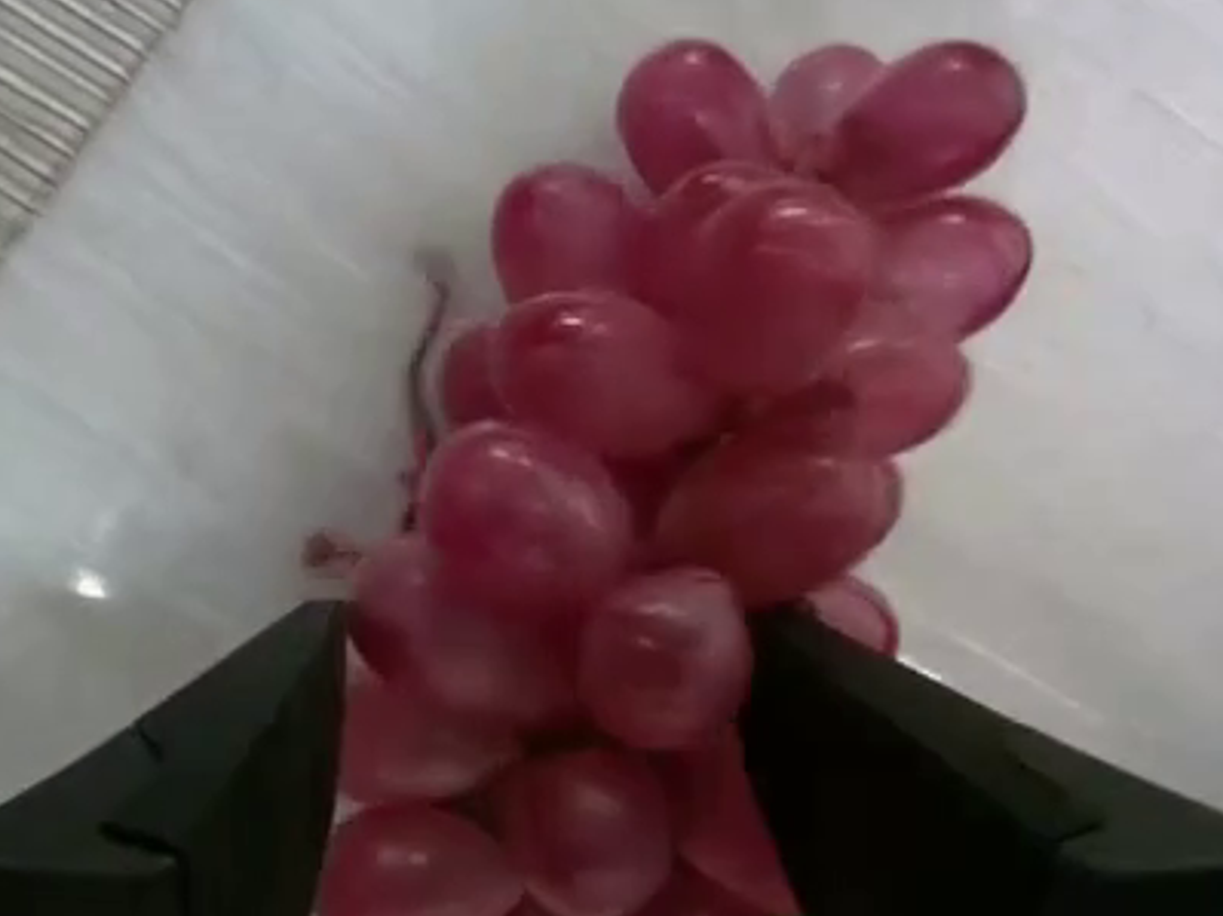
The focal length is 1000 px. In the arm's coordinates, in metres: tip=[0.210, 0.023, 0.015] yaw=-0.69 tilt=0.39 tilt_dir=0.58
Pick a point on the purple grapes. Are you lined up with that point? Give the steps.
Purple grapes: at (675, 433)
Spot straight below the gripper: (563, 649)
Gap right in the image ≈ 0.010 m
Gap up in the image ≈ 0.024 m
Image right, in the arm's axes = (cos(yaw), sin(yaw)) = (cos(-0.69), sin(-0.69)) = (0.771, -0.637)
Image up, in the arm's axes = (-sin(yaw), cos(yaw)) = (0.637, 0.771)
Move = gap right × image right + gap up × image up = 0.010 × (0.771, -0.637) + 0.024 × (0.637, 0.771) = (0.023, 0.012) m
Target = tip + move = (0.210, 0.023) + (0.023, 0.012) = (0.233, 0.035) m
Distance to move = √(0.023² + 0.012²) = 0.026 m
Lined up (within 0.02 m)? 0.026 ≥ 0.02, so no
